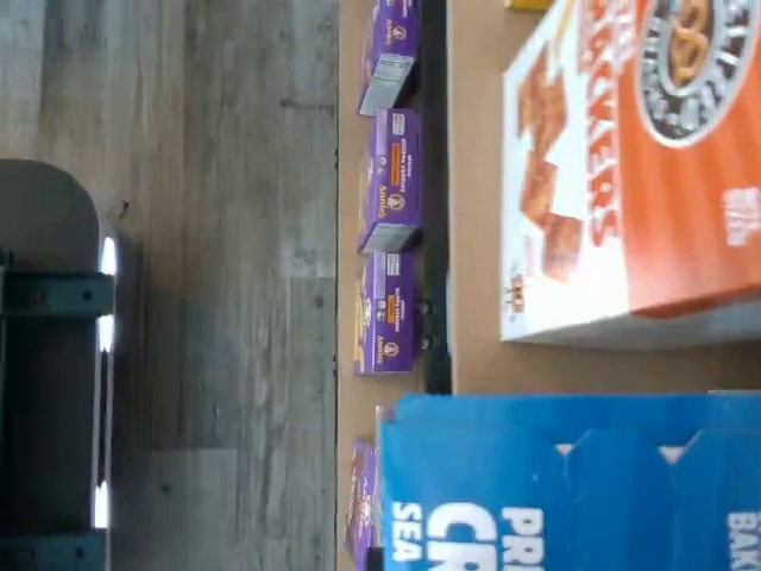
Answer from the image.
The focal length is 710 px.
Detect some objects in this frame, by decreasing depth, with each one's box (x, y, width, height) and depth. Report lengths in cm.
- purple box: [359, 0, 60, 117], 84.9 cm
- purple box: [344, 440, 32, 131], 82.8 cm
- purple box: [358, 109, 64, 144], 81.9 cm
- purple box: [356, 252, 59, 123], 80.3 cm
- orange cracker box: [501, 0, 260, 349], 22.3 cm

